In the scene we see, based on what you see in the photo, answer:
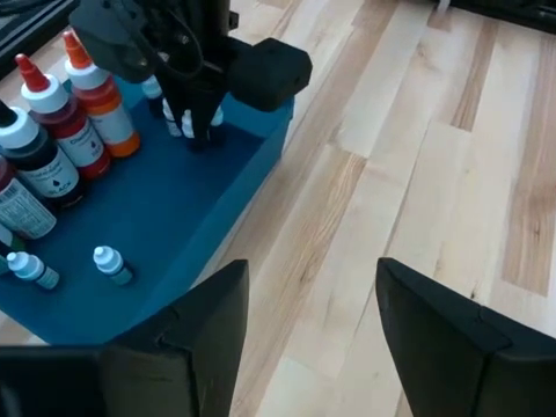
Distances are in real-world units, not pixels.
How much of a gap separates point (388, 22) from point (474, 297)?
0.361m

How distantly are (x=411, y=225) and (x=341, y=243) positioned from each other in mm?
67

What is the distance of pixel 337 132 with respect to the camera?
0.385m

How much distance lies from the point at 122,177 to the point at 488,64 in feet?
1.419

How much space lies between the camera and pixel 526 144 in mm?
381

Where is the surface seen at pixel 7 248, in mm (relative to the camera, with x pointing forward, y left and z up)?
(284, 205, -30)

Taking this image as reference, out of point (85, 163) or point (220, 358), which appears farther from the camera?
point (85, 163)

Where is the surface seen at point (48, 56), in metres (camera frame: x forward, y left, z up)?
(0.439, 0.269, 0.178)

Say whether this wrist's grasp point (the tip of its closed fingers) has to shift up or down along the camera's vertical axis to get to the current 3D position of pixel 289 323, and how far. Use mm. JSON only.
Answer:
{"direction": "down", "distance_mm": 68}

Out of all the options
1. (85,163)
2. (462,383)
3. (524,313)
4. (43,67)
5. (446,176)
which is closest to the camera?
(462,383)

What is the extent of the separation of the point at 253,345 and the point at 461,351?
9.22 inches

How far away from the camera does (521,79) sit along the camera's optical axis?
431 millimetres

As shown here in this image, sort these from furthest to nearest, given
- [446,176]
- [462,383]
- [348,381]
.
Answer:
1. [446,176]
2. [348,381]
3. [462,383]

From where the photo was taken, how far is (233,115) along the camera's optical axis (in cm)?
37.4

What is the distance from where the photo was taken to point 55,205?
317 millimetres

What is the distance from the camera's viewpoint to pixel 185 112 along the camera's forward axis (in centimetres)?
33.6

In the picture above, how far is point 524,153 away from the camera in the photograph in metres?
0.375

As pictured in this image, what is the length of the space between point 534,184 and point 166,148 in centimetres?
36.0

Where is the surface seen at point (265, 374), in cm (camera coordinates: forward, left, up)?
(26.8, 0.9, -12.0)

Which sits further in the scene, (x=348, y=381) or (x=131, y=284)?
(x=131, y=284)

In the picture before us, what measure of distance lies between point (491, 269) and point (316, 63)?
289 millimetres

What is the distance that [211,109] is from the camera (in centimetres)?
31.8

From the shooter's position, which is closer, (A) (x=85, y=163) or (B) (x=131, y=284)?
(B) (x=131, y=284)

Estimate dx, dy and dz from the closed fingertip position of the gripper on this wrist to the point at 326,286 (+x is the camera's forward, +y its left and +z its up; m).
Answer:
(0.193, -0.028, -0.043)

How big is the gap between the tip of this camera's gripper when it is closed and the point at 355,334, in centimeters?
19.5

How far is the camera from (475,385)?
2.35 inches

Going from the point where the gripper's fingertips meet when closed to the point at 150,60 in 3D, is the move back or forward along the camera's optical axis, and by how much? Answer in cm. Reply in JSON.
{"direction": "forward", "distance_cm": 12.2}
